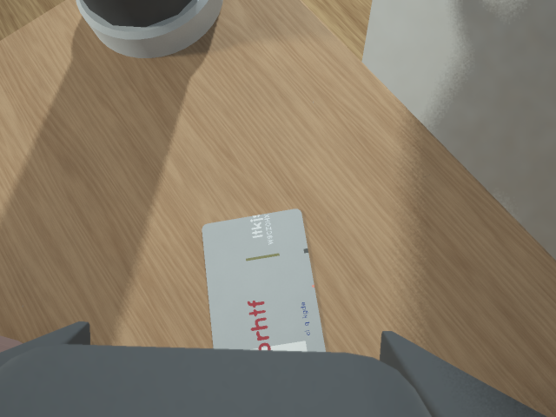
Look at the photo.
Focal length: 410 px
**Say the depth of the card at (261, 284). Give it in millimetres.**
207

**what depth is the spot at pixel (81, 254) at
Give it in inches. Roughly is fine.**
9

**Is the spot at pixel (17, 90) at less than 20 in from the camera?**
Yes.

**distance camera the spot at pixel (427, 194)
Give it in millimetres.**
213

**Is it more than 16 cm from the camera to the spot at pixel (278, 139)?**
Yes.

